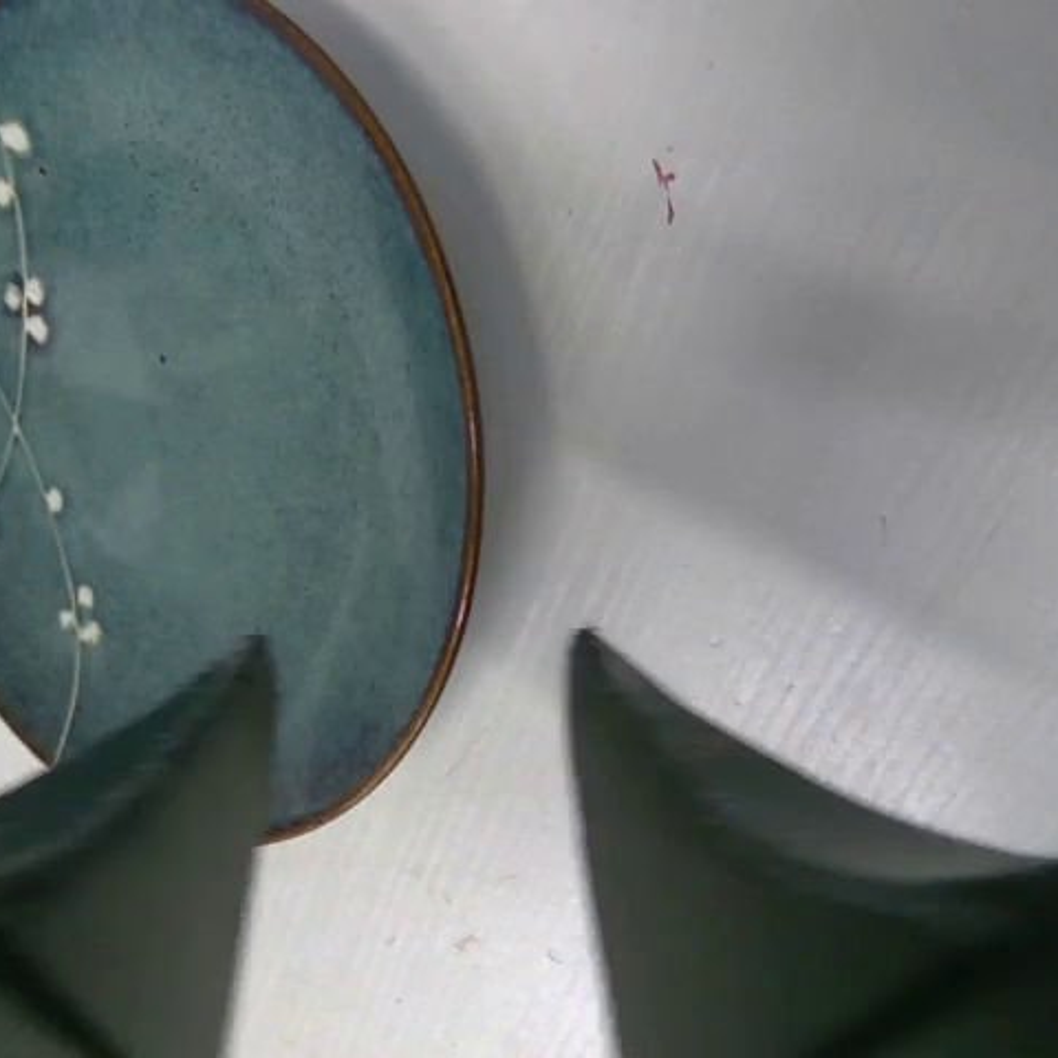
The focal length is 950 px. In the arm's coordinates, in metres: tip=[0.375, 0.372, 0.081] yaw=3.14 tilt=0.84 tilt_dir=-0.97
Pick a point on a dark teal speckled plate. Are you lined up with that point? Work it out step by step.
Dark teal speckled plate: pixel (157, 397)
Going straight down, the gripper lands at: (551, 572)
Offset right in the image ≈ -0.110 m
Offset up in the image ≈ 0.032 m
Image right, in the arm's axes = (cos(yaw), sin(yaw)) = (cos(3.14), sin(3.14)) = (-1.000, 0.002)
Image up, in the arm's axes = (-sin(yaw), cos(yaw)) = (-0.002, -1.000)
Move = offset right × image right + offset up × image up = -0.110 × (-1.000, 0.002) + 0.032 × (-0.002, -1.000) = (0.110, -0.032) m
Target = tip + move = (0.375, 0.372) + (0.110, -0.032) = (0.485, 0.340) m
Distance to move = √(0.110² + (-0.032)²) = 0.115 m
Lined up (within 0.02 m)? 0.115 ≥ 0.02, so no
